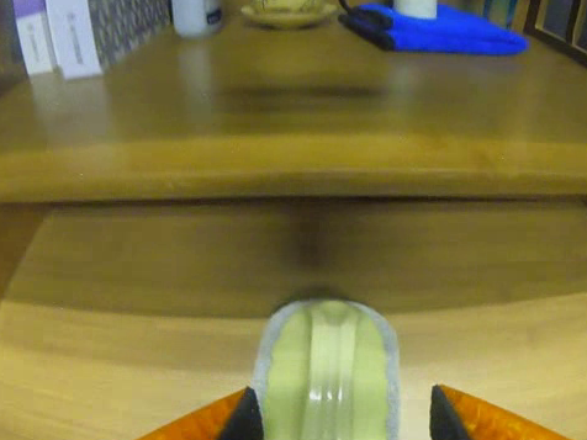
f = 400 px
Need to know if the countertop at (305, 126) is further from the camera than the folded blue cloth at (447, 30). Reply YES or NO.
NO
The drawer at (58, 360) and the pale green sealed pouch at (326, 403): which is further from the camera?
The drawer.
Is the surface at (259, 75) at less than 50 centimeters from the camera? Reply YES or NO.
YES
What's the camera depth reading for the surface at (337, 433) in cm?
Around 14 centimeters.
From the camera, how far is the surface at (550, 10) in cm?
The camera is 34 centimeters from the surface at (550, 10).
What distance separates the surface at (57, 174) from the camera in cm?
The depth is 16 centimeters.
